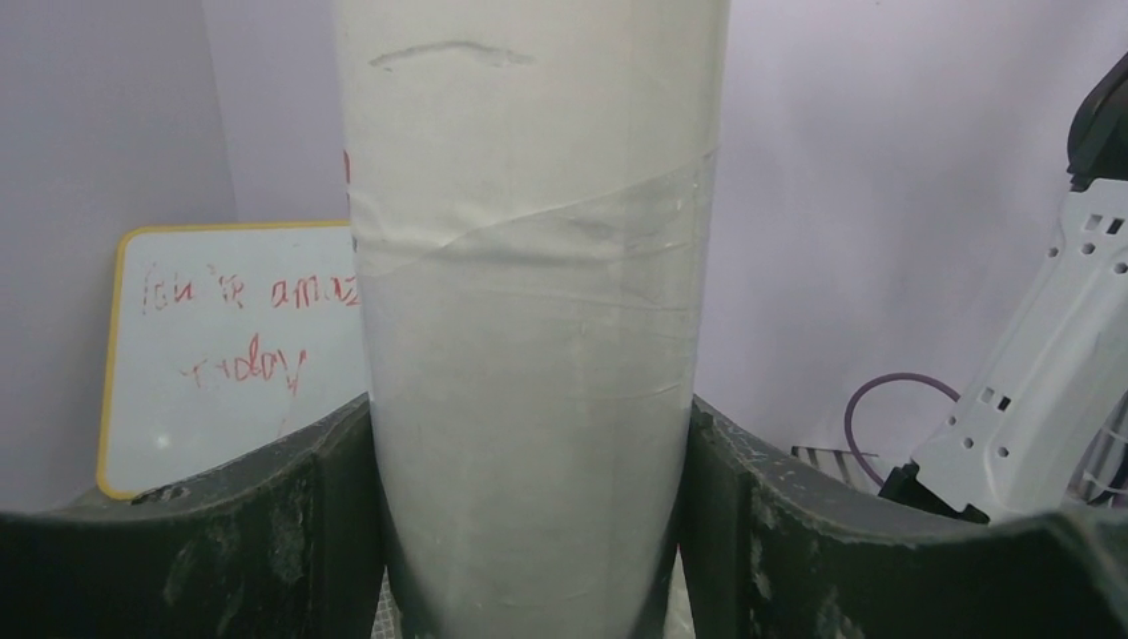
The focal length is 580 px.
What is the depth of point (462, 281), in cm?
8.5
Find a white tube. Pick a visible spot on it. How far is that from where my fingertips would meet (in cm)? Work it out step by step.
Where the fingertips would meet: pixel (538, 390), depth ~ 14.9 cm
White tube: pixel (530, 107), depth ~ 7.7 cm
Forward = object depth - fingertip depth = 7.7 - 14.9 = -7.2 cm
Right of the fingertips ~ 0.2 cm
Down from the fingertips ~ -4.6 cm
Total distance = sqrt(forward**2 + right**2 + down**2) = sqrt((-7.2)**2 + 0.2**2 + (-4.6)**2) = 8.5 cm
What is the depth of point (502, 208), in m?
0.081
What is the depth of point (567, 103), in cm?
7.7
